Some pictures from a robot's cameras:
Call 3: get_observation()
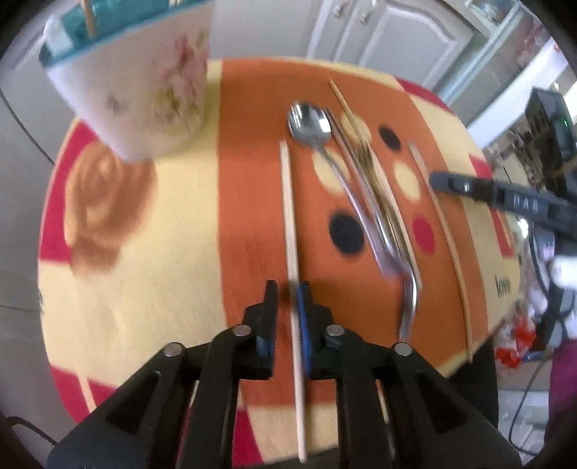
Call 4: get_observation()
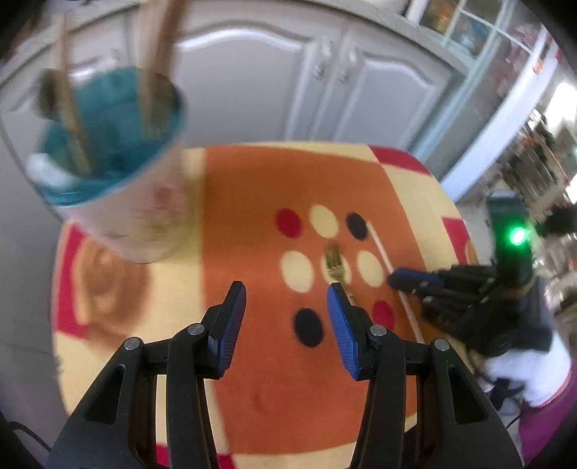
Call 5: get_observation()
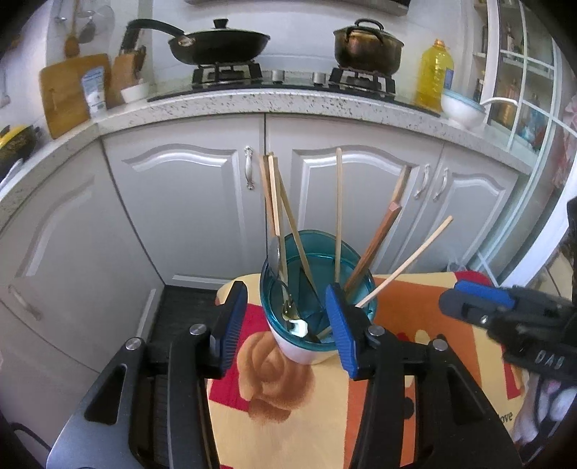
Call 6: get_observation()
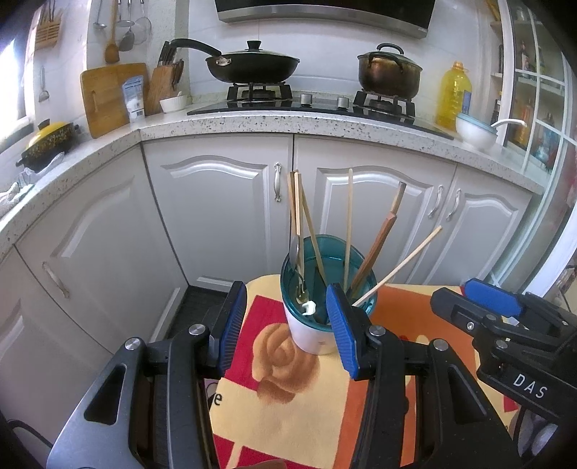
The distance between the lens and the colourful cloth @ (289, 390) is 25.6 cm.
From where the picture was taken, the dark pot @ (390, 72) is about 48.2 cm away.
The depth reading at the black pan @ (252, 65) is 50.2 cm.
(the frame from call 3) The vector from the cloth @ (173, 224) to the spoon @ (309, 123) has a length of 12.2 cm.
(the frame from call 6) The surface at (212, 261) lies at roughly 79.2 cm from the camera.
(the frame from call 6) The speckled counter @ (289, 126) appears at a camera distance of 44.1 cm.
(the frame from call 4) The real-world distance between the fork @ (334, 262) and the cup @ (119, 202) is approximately 19.0 cm.
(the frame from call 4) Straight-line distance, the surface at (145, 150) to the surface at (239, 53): 34.7 cm.
